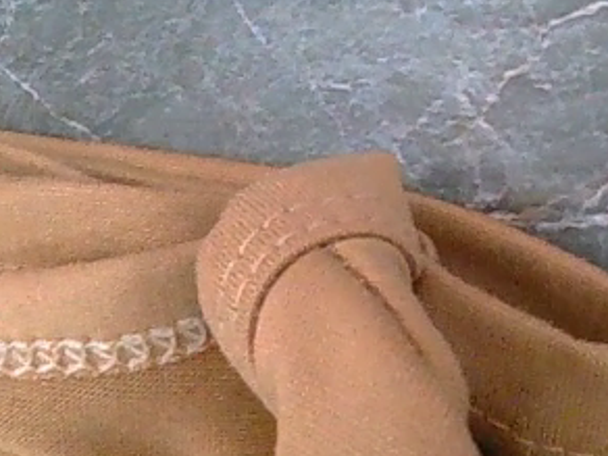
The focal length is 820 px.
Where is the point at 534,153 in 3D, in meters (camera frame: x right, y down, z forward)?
(0.025, -0.008, 0.087)

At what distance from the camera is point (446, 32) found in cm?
9.1

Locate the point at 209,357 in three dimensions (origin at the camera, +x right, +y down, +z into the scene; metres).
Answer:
(-0.011, 0.015, 0.098)

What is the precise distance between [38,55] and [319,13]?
0.143ft

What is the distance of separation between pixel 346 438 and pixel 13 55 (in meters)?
0.082

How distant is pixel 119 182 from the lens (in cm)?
11.2

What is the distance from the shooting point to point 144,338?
0.330ft

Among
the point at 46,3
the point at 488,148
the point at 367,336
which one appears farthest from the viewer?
the point at 46,3

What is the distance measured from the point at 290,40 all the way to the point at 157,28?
0.020m

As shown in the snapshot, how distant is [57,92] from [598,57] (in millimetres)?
73

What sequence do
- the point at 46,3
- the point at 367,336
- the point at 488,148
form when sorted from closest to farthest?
the point at 367,336, the point at 488,148, the point at 46,3

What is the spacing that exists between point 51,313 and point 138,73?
0.033 m

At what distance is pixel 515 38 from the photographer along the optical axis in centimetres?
8.7

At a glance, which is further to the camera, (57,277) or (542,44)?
(57,277)

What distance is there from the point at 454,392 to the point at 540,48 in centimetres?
4.0

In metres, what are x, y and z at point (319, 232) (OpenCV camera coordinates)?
(0.002, 0.000, 0.076)

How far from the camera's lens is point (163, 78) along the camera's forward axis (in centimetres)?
11.0

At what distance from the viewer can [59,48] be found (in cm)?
11.8

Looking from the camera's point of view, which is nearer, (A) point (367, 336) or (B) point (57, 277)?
(A) point (367, 336)

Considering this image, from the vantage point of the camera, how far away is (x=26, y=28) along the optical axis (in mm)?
120

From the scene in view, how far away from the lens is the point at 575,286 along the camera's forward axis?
83 mm

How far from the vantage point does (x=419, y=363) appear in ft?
0.223

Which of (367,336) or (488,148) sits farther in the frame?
(488,148)
